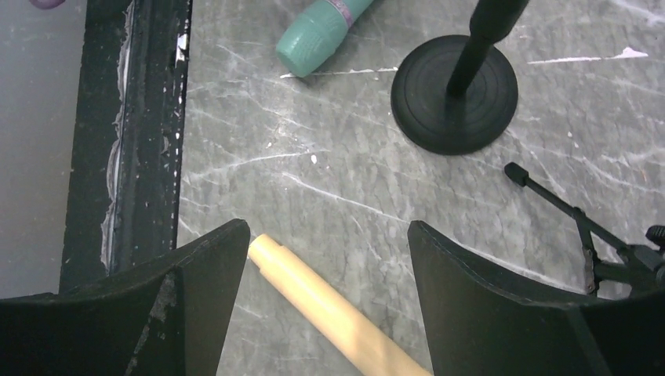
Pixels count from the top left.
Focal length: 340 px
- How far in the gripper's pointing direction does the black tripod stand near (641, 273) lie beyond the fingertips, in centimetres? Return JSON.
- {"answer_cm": 1}
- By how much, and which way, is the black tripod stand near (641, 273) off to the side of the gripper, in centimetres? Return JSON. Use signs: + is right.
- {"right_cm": 19}
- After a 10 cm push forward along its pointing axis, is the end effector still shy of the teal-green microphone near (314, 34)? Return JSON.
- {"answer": true}
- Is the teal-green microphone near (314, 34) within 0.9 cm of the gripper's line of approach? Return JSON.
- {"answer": false}
